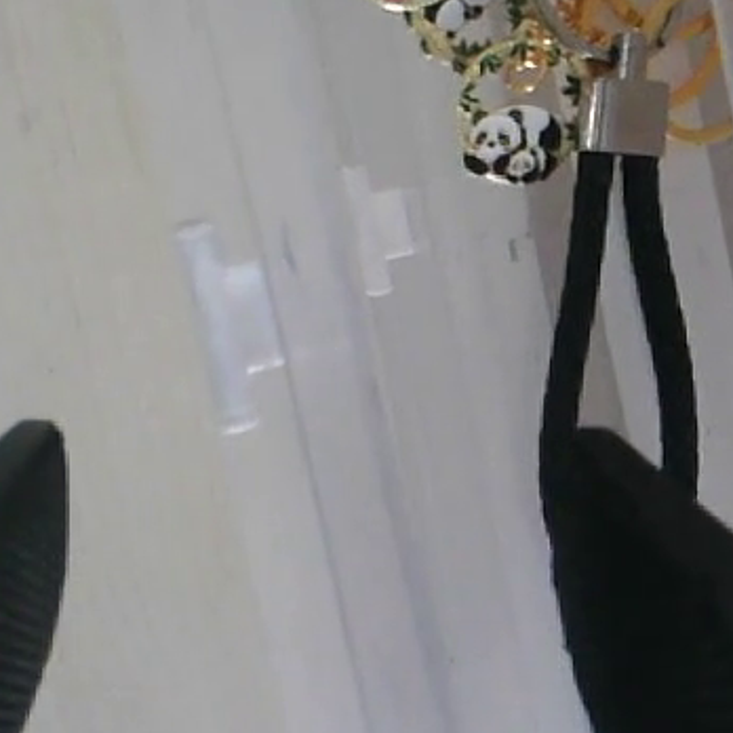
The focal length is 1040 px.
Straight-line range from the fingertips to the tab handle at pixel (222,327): 0.13 metres.
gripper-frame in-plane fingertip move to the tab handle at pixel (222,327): Left by 0.03 metres; down by 0.04 metres.
